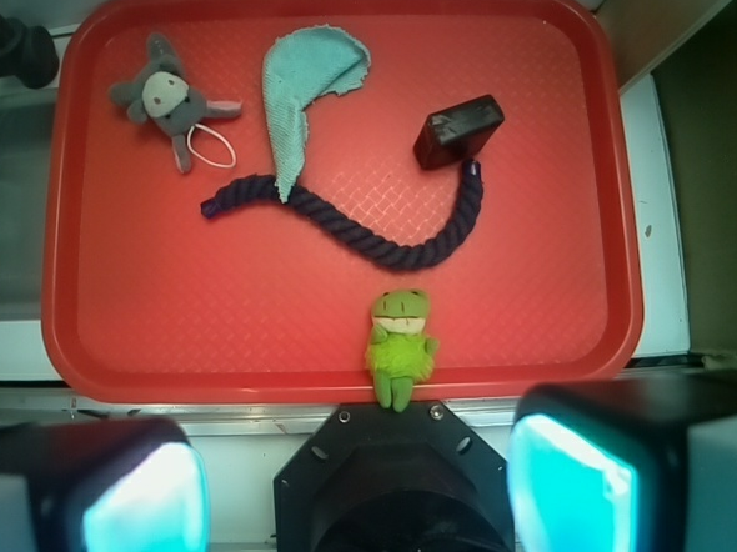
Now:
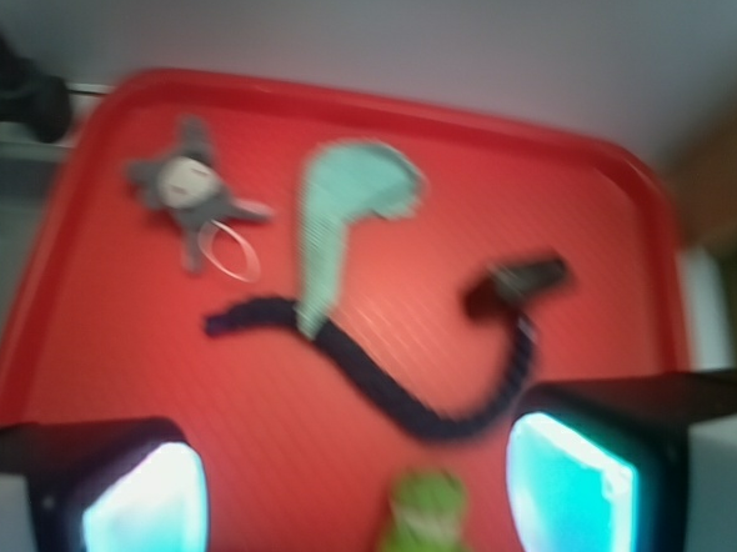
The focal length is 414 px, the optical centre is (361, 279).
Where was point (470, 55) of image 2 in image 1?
out of view
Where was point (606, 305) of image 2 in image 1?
[547, 139]
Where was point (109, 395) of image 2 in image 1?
[140, 277]
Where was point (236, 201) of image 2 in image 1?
[208, 102]
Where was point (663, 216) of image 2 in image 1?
[597, 49]
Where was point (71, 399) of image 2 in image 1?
[112, 286]
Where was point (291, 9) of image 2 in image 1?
out of view
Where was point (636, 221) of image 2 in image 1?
[573, 59]
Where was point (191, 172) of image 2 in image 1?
[165, 84]
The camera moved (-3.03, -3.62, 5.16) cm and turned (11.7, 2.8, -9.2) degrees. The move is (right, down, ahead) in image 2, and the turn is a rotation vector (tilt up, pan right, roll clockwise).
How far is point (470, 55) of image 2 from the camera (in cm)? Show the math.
Same point in image 1: out of view, so can't triangulate
Depth by eye ≈ 26.3 cm
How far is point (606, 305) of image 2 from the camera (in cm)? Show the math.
Same point in image 1: (547, 139)
Lens distortion: small
Corrected for the turn = (547, 139) rotated by (-11.7, -2.8, 9.2) degrees = (529, 257)
Disparity in x = 529 - 606 = -77 px
Pixels from centre = 529 - 361 = 168 px
Depth = (focal length * move right - pixels from centre * move ahead) / disparity = (414 * (-3.03) - 168 * 5.16) / (-77) = (-1254.42 - 866.88) / (-77) = -2121.3 / (-77) = 27.5 cm
